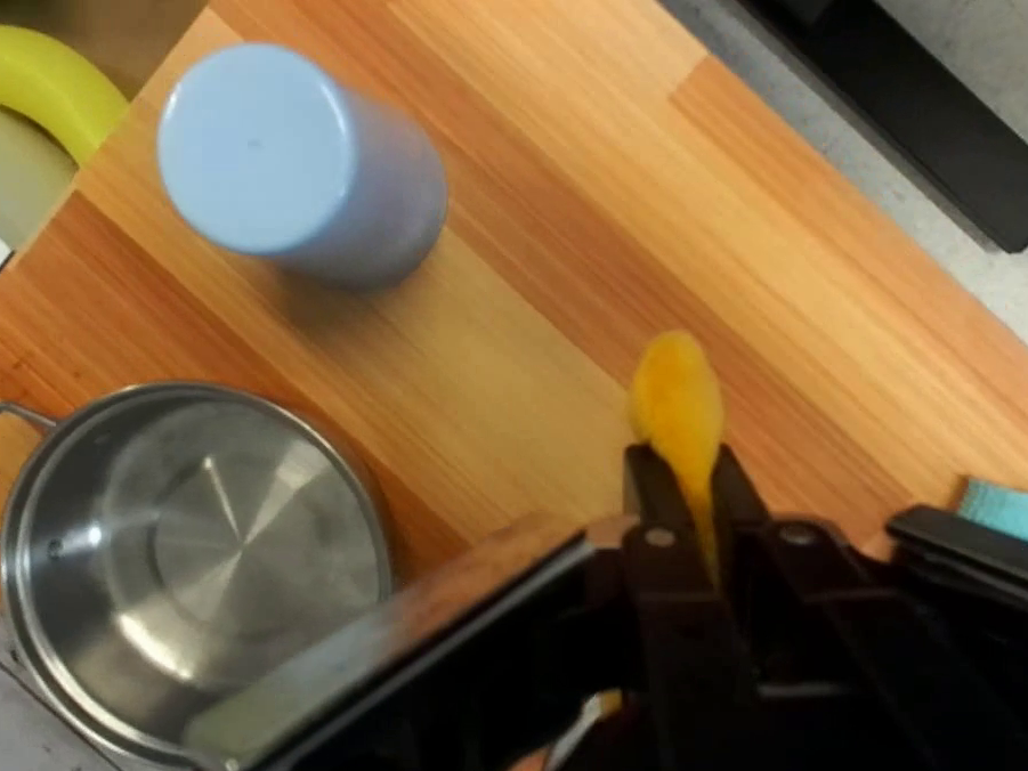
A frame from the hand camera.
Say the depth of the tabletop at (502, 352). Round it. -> 9 inches.
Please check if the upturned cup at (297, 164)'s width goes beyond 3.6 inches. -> No.
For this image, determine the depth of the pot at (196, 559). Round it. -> 9 inches.
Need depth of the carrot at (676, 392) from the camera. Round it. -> 7 inches.
